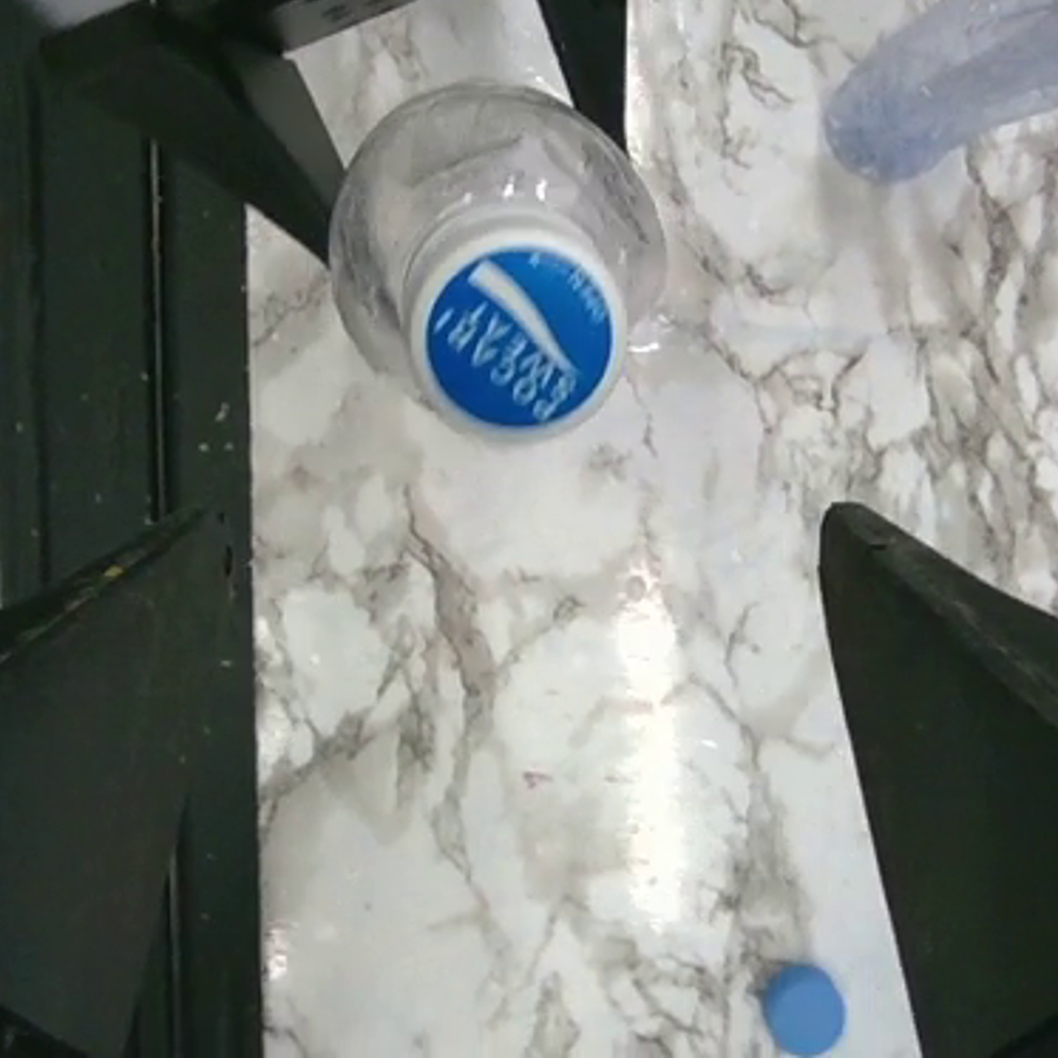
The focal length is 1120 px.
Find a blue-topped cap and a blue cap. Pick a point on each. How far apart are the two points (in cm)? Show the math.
Blue-topped cap: at (511, 293), depth ≈ 14.3 cm
Blue cap: at (801, 1002), depth ≈ 44.3 cm
Gap in the image plane ≈ 27.9 cm
Depth gap = 44.3 − 14.3 = 30.0 cm
Straight-line distance = √(gap in the image plane² + depth gap²) = √(27.9² + 30.0²) = 41.0 cm
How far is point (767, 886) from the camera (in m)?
0.452
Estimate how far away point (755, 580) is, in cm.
45.2
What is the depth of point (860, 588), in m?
0.128
